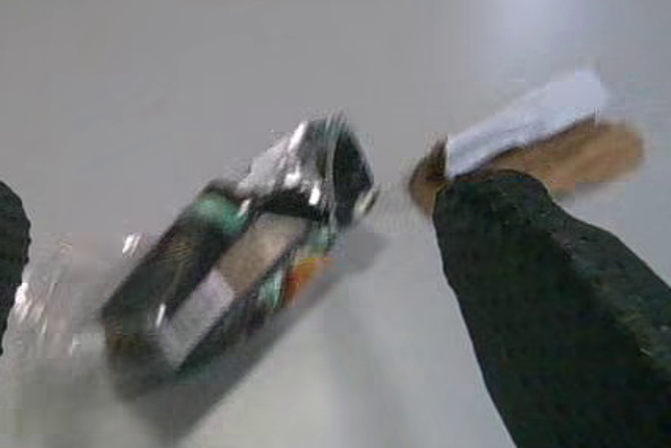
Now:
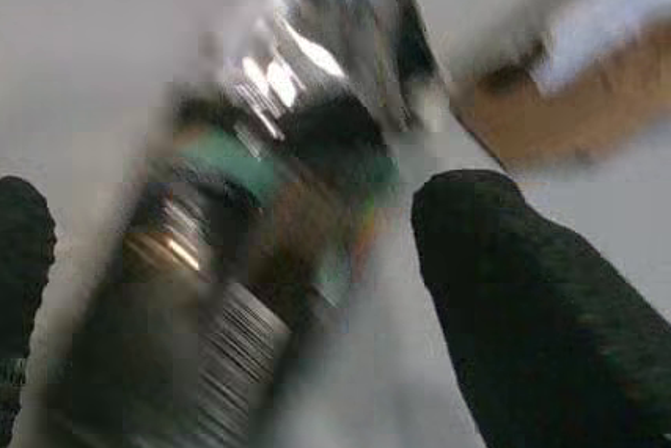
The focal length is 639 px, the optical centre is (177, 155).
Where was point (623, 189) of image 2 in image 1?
hidden
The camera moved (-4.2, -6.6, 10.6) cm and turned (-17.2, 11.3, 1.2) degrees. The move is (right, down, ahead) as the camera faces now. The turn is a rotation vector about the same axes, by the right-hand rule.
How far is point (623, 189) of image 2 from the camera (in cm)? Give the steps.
Match in image 1: hidden, so can't triangulate
Estimated depth: about 15.4 cm
